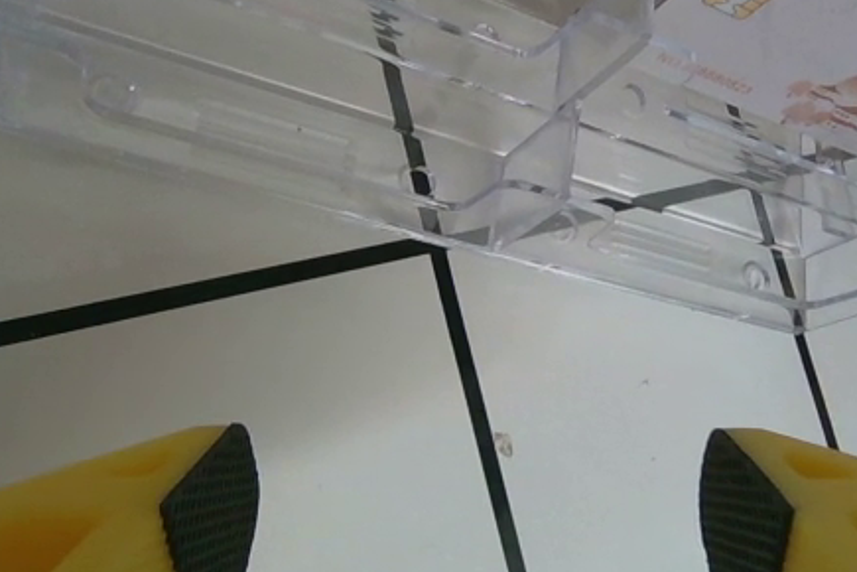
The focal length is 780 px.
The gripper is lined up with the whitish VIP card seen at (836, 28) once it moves 75 millimetres right and 29 millimetres up.
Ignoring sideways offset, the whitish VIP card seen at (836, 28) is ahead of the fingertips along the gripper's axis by 91 millimetres.
